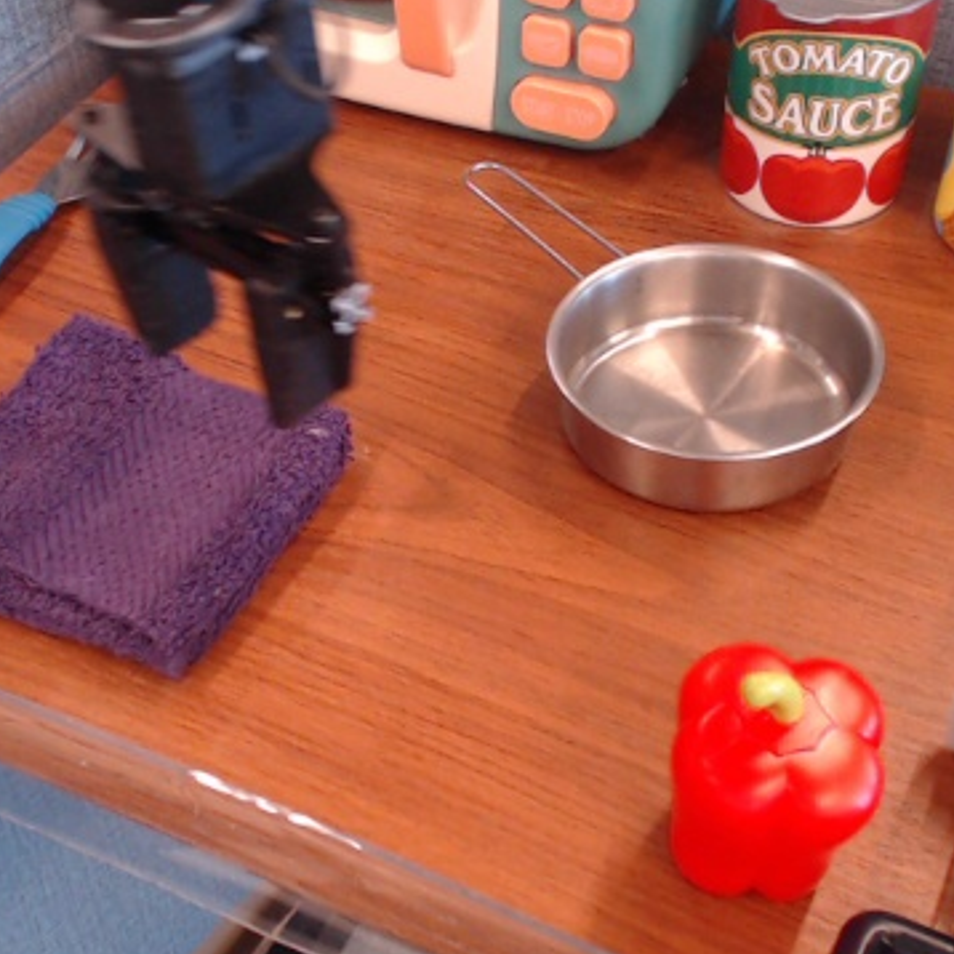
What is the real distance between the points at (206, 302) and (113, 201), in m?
0.05
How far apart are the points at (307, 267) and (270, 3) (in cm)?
6.3
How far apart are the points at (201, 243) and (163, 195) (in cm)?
2.2
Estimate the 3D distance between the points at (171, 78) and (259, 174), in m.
0.04
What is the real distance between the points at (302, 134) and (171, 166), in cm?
3.5
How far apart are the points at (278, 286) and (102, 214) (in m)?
0.07
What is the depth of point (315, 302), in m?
0.40
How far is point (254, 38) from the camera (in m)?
0.39
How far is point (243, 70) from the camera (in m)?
0.39
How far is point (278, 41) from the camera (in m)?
0.40
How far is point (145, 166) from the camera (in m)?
0.41
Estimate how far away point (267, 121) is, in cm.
40.3
